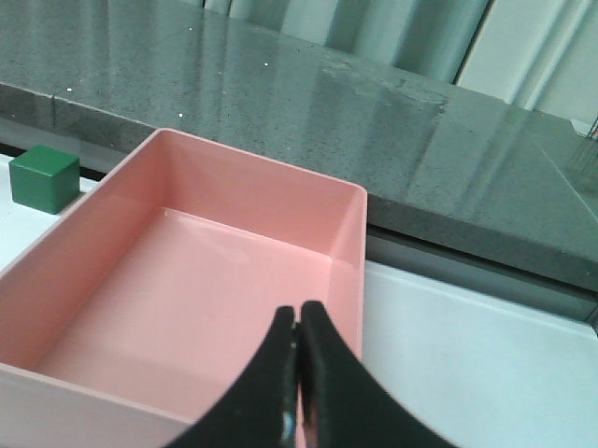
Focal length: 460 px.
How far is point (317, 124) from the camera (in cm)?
65.8
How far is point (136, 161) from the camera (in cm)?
45.2
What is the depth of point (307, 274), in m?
0.520
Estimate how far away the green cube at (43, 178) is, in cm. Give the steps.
Real span ≈ 6.8 cm
Edge pixels: (35, 208), (53, 148)
Span in pixels = √((53 − 35)² + (208 − 148)²) = 63 px
Depth = focal length × real span ÷ span in pixels = 460 × 6.8 ÷ 63 = 49.7 cm
